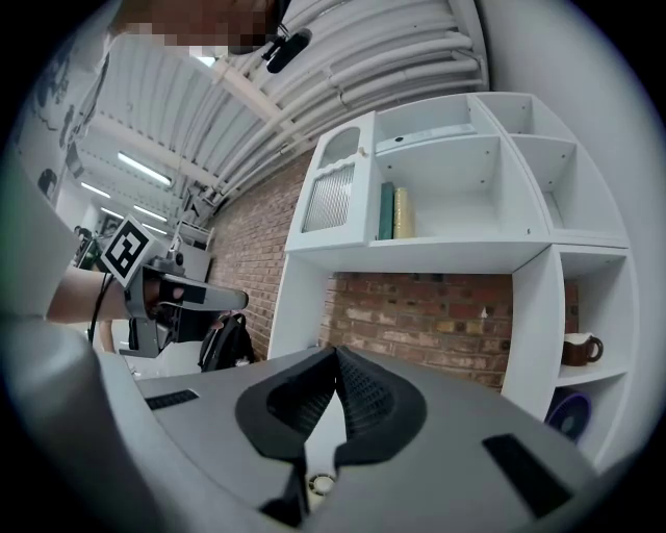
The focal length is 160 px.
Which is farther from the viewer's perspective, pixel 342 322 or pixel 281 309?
pixel 342 322

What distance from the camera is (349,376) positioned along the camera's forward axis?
0.088 meters

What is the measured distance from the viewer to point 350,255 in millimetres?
484

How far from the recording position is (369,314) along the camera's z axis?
2.187ft

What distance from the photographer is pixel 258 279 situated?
1.244 m

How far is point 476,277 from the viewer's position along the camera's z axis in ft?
1.561

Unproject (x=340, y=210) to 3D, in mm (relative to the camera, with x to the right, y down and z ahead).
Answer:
(18, -172, 472)

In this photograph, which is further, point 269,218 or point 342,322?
point 269,218

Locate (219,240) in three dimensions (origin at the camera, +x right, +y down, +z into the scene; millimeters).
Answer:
(-1974, -428, 2301)

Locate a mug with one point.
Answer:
(581, 350)

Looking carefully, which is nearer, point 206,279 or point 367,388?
point 367,388

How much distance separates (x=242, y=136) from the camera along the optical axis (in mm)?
1680

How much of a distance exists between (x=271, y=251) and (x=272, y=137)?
1.395m

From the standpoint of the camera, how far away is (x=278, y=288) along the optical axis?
1.066 metres

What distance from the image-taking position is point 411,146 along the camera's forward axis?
395mm

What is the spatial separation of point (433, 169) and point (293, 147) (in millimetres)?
1624

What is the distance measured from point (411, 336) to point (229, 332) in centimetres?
92.8

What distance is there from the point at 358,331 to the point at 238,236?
1.850 m
